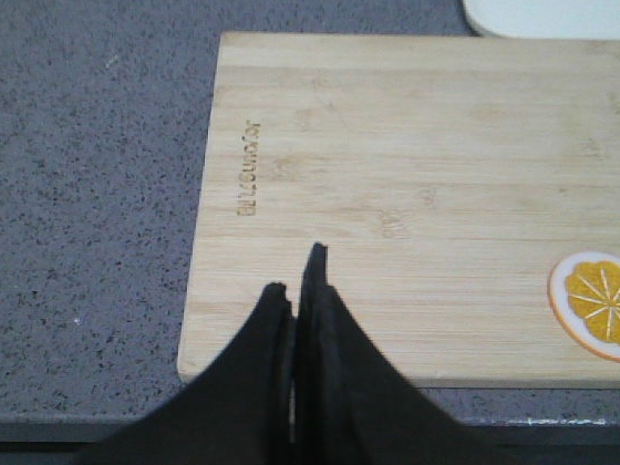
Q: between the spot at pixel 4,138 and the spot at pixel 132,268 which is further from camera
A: In terms of distance to the camera, between the spot at pixel 4,138 and the spot at pixel 132,268 the larger belongs to the spot at pixel 4,138.
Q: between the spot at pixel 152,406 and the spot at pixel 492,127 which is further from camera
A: In terms of distance to the camera, between the spot at pixel 152,406 and the spot at pixel 492,127 the larger belongs to the spot at pixel 492,127.
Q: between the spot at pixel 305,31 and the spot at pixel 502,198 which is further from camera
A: In terms of distance to the camera, between the spot at pixel 305,31 and the spot at pixel 502,198 the larger belongs to the spot at pixel 305,31.
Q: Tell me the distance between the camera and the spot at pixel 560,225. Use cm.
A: The spot at pixel 560,225 lies at roughly 30.0 cm from the camera.
